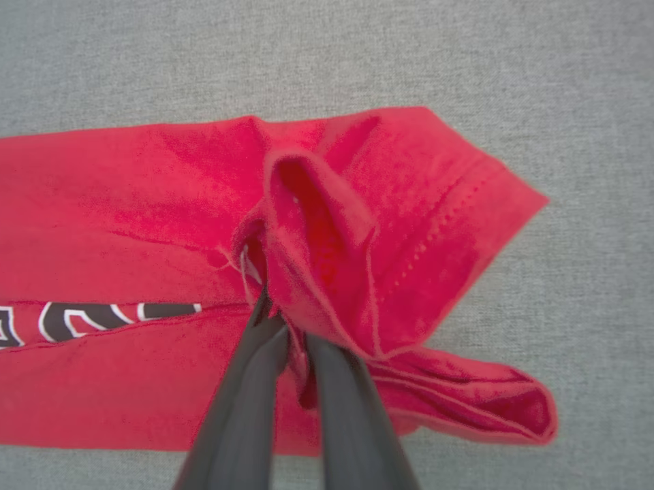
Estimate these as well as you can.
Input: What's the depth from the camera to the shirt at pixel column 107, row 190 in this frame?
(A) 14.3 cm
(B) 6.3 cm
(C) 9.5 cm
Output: (A) 14.3 cm
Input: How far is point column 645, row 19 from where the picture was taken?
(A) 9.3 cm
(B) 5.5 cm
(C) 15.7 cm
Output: (C) 15.7 cm
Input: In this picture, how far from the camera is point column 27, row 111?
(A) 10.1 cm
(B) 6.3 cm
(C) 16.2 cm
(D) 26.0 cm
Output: (C) 16.2 cm
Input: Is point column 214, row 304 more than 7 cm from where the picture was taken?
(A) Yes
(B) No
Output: (A) Yes
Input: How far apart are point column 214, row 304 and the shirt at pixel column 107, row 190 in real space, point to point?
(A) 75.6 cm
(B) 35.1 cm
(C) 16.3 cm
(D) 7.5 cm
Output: (D) 7.5 cm
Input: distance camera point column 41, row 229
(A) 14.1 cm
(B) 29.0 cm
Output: (A) 14.1 cm
